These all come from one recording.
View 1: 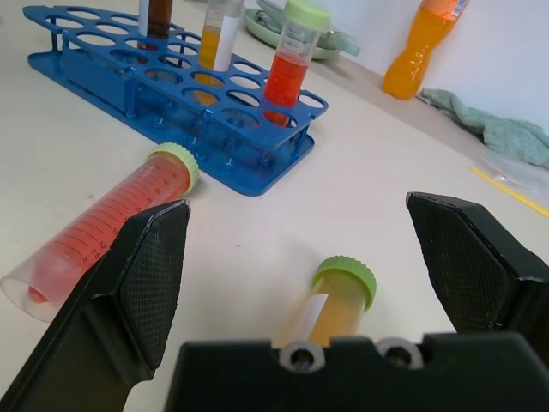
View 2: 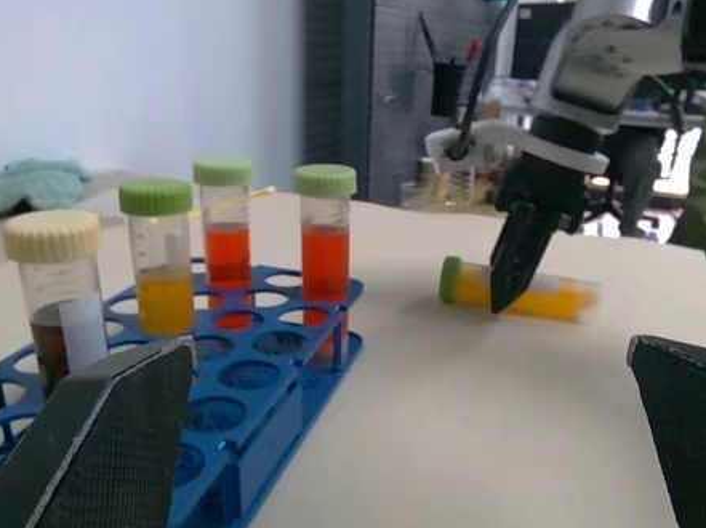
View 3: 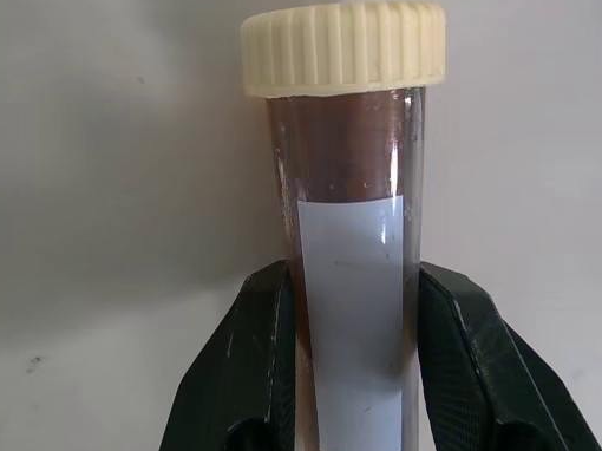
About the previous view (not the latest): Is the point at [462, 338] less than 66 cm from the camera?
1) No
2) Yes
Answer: 2)
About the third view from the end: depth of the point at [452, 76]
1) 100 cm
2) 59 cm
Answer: 2)
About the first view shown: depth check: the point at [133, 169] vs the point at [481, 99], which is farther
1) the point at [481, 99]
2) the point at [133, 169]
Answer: 1)
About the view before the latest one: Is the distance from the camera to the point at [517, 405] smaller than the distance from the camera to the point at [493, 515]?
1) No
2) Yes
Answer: 1)
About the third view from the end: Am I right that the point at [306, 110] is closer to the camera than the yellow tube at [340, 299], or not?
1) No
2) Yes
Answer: 1)
